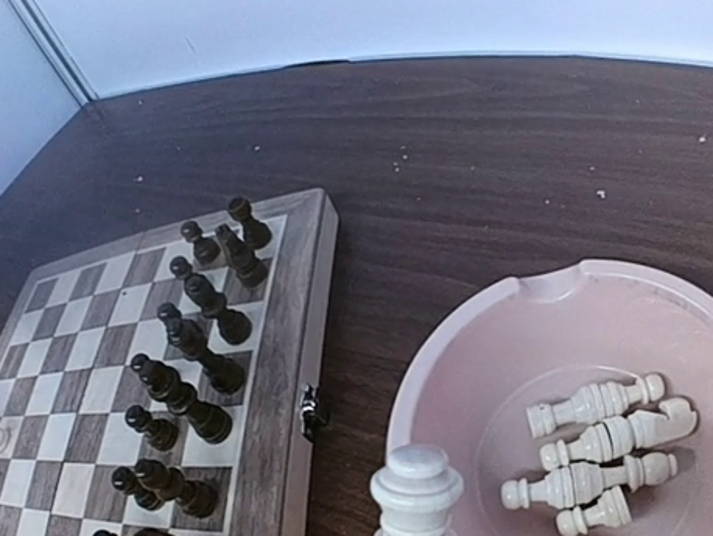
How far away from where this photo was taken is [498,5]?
40.8 cm

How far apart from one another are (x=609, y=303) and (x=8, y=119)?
0.860m

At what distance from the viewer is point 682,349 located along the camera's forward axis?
0.571ft

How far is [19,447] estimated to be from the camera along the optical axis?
0.275m

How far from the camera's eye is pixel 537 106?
0.349m

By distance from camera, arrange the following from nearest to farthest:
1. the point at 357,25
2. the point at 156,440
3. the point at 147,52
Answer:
the point at 156,440
the point at 357,25
the point at 147,52

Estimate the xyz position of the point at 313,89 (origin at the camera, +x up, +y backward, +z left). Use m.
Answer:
(0.167, -0.477, 0.042)

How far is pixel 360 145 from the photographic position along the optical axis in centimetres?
38.5

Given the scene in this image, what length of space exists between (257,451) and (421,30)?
0.403 meters

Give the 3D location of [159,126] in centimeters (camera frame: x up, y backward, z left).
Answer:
(15.9, -55.6, 22.3)

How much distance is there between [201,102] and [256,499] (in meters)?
0.473

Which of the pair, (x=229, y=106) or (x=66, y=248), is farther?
(x=229, y=106)

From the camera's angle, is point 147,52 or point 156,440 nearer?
point 156,440

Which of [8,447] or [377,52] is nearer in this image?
[8,447]

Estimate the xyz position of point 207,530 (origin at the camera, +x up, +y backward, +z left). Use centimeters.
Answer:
(-11.1, -20.1, 6.6)

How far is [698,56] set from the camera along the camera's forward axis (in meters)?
0.344

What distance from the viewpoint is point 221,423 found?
0.229 meters

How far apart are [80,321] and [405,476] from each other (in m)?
0.318

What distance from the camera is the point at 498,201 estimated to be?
30.0cm

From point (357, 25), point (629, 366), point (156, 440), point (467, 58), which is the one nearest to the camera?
point (629, 366)

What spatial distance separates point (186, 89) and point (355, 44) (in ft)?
0.749

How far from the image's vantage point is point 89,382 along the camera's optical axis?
0.940 feet
